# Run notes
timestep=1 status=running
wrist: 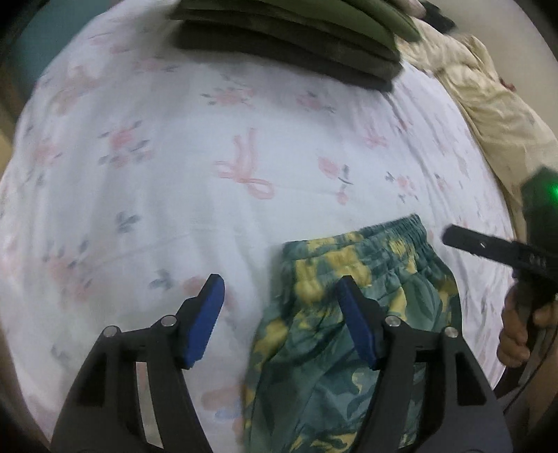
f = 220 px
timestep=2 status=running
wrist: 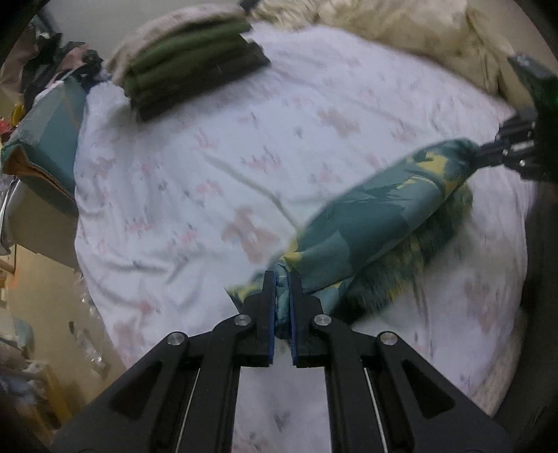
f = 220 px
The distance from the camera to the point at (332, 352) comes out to 0.059 meters.
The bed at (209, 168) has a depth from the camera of 0.290 meters.
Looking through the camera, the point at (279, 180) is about 0.271 meters away.
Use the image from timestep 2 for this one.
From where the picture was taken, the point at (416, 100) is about 0.325 meters away.
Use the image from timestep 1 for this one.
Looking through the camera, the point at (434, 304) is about 0.129 meters away.
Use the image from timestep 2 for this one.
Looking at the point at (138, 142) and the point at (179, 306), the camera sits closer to the point at (179, 306).
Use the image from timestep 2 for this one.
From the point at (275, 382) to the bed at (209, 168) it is 0.282 meters.
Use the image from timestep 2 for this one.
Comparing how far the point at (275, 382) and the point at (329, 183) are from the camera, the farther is the point at (329, 183).
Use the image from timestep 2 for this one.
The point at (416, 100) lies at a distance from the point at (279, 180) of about 0.352 meters.
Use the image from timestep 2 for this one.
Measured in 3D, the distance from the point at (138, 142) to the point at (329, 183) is 0.366 meters.
